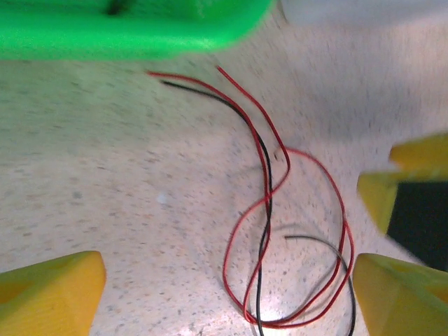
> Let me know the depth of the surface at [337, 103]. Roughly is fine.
304 millimeters
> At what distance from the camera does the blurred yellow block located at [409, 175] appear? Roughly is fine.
151 millimeters
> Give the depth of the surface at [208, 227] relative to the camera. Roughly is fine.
238 millimeters
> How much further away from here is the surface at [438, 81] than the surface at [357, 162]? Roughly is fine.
66 millimeters
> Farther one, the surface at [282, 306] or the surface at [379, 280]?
the surface at [282, 306]
